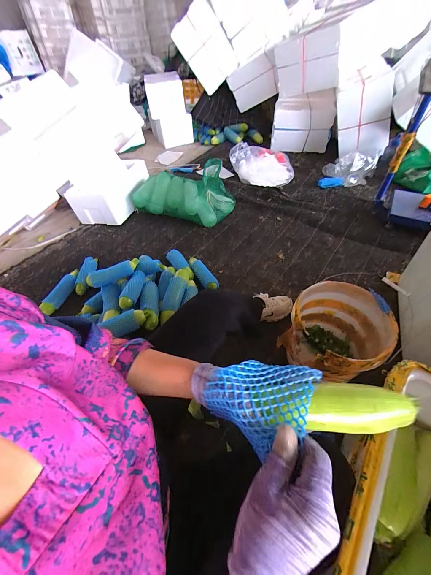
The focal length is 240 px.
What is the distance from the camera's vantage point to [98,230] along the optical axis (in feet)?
4.291

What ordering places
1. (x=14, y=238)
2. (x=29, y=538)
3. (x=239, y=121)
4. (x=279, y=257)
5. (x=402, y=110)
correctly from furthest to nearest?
1. (x=239, y=121)
2. (x=402, y=110)
3. (x=14, y=238)
4. (x=279, y=257)
5. (x=29, y=538)

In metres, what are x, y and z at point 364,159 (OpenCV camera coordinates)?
(0.855, -0.734, 1.350)

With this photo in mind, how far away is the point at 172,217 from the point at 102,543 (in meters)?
1.276

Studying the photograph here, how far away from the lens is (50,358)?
23.9 centimetres

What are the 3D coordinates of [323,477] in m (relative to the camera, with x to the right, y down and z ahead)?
(0.097, 0.171, 0.212)

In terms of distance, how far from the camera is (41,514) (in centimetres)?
17.4

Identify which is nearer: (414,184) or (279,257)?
(279,257)

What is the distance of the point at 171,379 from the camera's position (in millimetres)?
348

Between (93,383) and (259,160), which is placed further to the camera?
(259,160)

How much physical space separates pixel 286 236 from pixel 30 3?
249.7 cm

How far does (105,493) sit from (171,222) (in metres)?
1.220

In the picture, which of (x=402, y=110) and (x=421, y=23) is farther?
(x=421, y=23)

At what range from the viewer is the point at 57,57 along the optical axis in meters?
1.841

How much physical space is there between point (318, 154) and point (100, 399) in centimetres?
201.4

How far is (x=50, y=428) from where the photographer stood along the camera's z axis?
0.655 feet

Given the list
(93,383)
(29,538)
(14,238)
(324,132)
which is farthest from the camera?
(324,132)

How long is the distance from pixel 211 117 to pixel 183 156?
51.8 centimetres

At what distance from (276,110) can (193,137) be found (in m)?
0.698

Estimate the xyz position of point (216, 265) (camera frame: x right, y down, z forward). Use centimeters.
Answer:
(0.7, -10.4, 110.8)

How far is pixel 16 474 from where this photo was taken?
0.174 meters

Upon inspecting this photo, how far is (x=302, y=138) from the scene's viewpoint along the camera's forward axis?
68.14 inches

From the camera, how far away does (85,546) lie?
0.185 m
